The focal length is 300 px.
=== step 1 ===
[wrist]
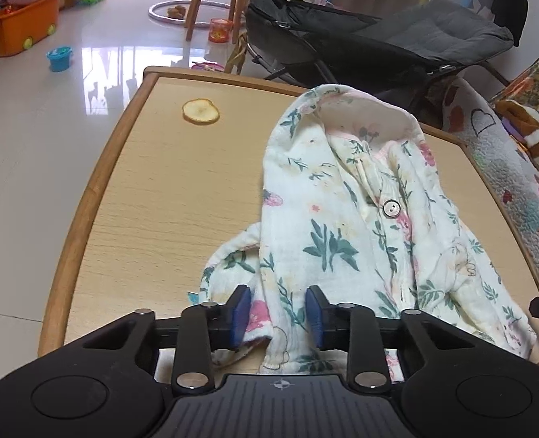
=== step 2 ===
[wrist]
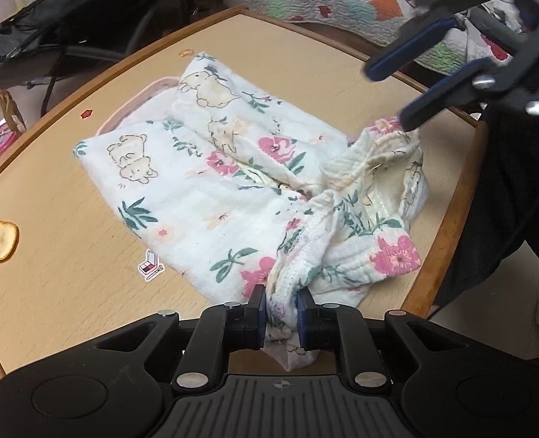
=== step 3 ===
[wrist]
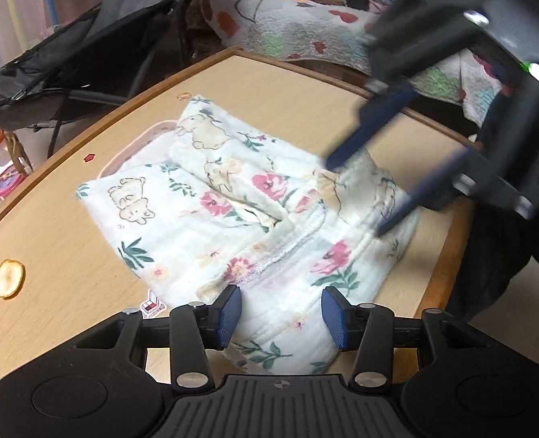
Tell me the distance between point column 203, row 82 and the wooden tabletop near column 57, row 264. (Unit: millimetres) about 273 millimeters
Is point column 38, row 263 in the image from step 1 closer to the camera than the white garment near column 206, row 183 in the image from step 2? no
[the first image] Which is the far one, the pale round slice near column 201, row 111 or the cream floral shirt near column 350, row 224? the pale round slice
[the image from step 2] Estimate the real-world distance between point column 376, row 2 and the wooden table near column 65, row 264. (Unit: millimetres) about 909 millimeters
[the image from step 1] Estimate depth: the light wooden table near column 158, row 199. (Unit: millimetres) about 218 millimeters
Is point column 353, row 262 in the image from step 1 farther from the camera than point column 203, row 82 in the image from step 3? no
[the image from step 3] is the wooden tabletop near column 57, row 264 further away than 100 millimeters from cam yes
